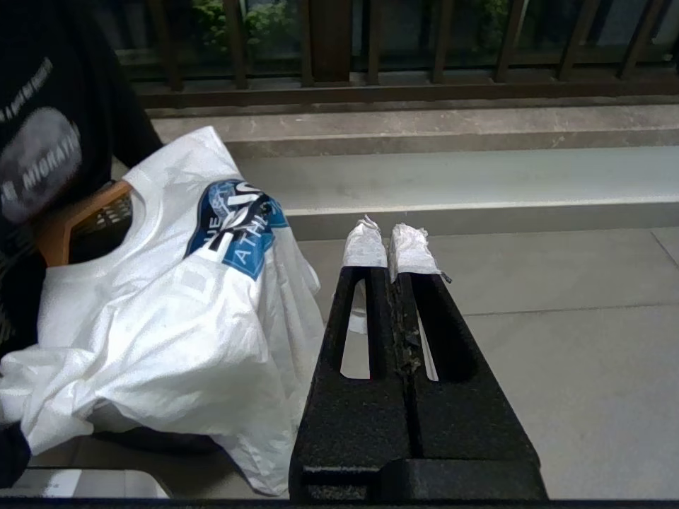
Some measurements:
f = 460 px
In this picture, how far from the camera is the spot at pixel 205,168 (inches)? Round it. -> 26 in.
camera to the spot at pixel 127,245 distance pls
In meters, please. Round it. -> 0.57 m.
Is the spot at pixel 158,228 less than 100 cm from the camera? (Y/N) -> Y.
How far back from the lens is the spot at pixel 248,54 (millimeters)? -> 876 mm.
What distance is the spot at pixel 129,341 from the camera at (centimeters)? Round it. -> 47 cm.
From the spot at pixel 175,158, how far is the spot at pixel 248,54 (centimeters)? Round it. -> 33 cm.
